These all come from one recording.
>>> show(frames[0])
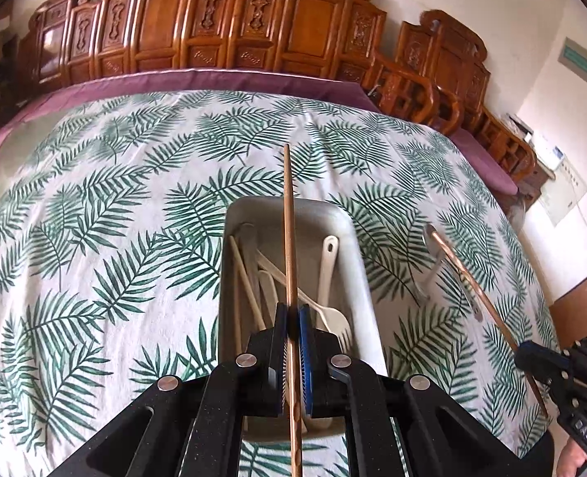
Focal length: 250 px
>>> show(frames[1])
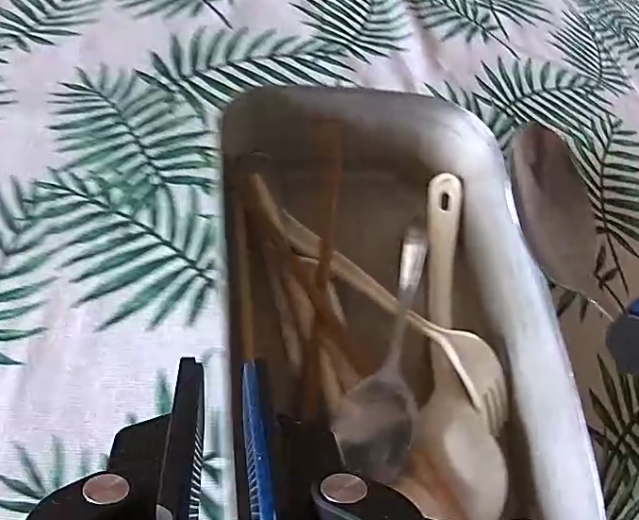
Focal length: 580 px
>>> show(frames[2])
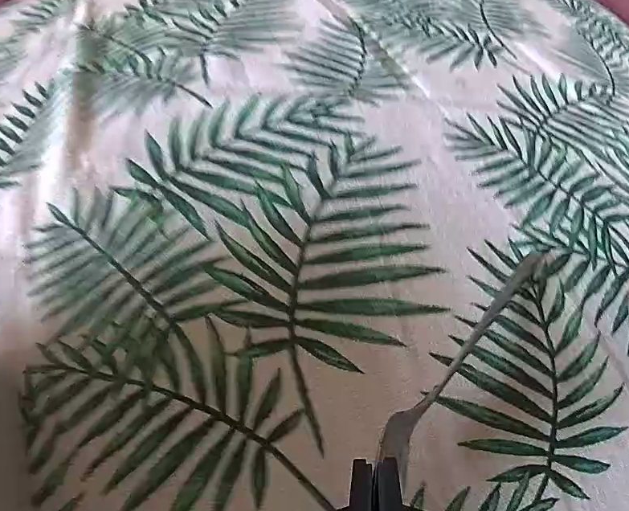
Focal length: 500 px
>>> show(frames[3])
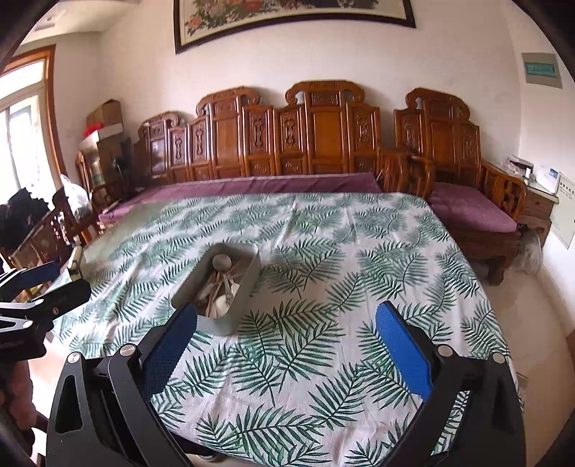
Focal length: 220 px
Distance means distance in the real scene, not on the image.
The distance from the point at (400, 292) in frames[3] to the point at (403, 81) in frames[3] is 145 cm.
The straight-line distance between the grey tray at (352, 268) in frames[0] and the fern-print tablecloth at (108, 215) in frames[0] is 29 cm.
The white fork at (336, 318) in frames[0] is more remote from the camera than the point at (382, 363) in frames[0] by 5 cm.
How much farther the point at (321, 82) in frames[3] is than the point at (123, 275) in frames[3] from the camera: 64 cm.
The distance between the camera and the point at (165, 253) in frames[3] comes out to 59 cm.
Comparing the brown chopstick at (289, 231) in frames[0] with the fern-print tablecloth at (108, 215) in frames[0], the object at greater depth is the fern-print tablecloth.
